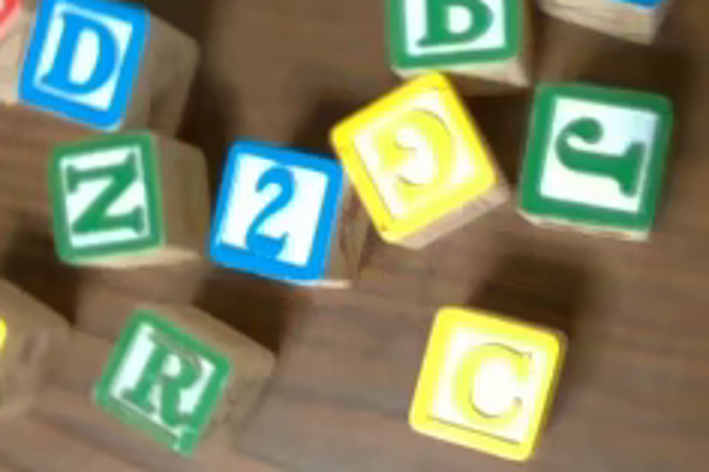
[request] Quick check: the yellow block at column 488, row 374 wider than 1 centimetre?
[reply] Yep
